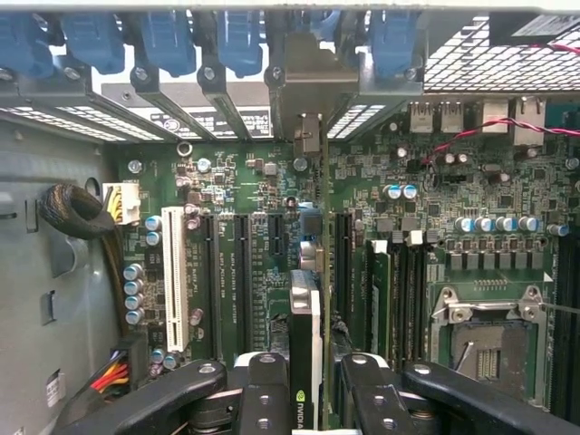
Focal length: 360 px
> How far back from the lens is point column 225, row 400 (millimetres)? Leave out the unit.
88
> i need the depth for the green motherboard at column 254, row 181
In millimetres, please. Leave out the unit.
218
> what's the gap in depth from point column 273, row 125 to point column 461, row 308
In millimetres, please. Leave out the unit.
49
> What's the distance from my viewpoint to the processor socket at column 485, row 340 (millimetres)? Leave out the unit.
228
